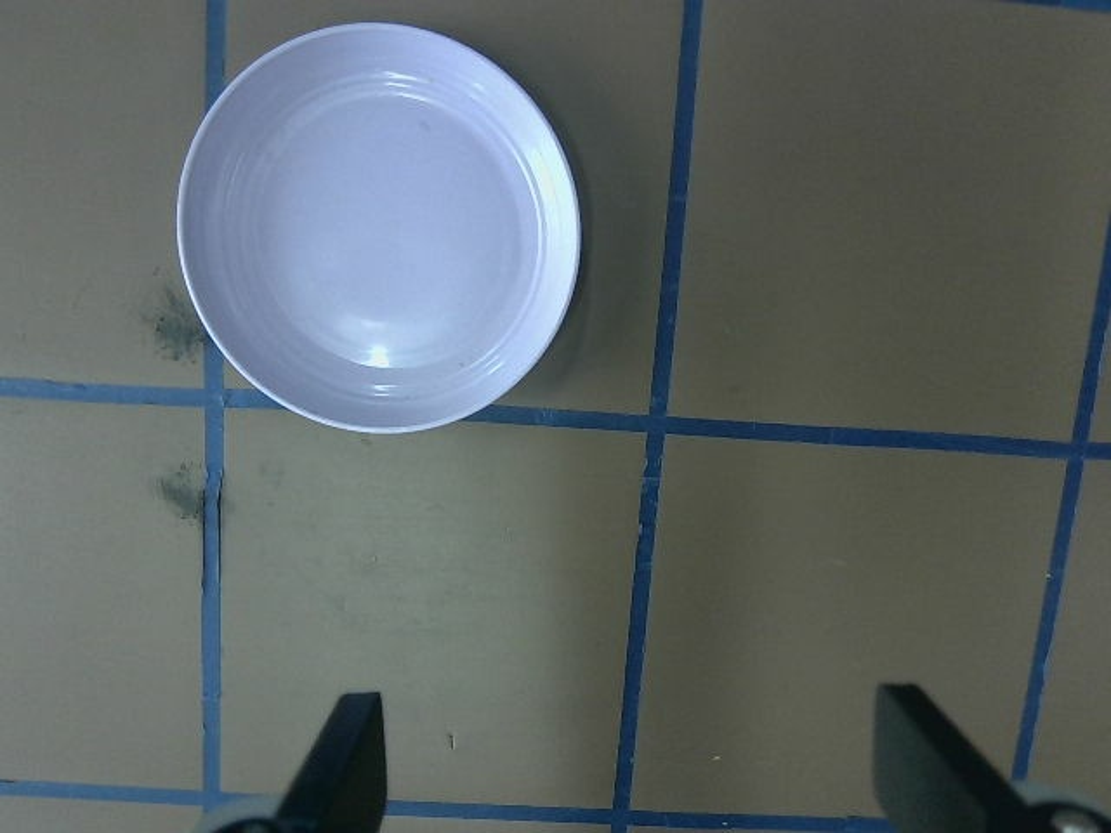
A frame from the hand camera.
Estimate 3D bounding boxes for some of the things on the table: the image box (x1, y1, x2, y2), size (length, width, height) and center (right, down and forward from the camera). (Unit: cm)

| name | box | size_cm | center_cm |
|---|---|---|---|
| white plate | [177, 24, 580, 432] | [19.5, 19.3, 2.4] | [-8.8, -9.3, 41.4] |

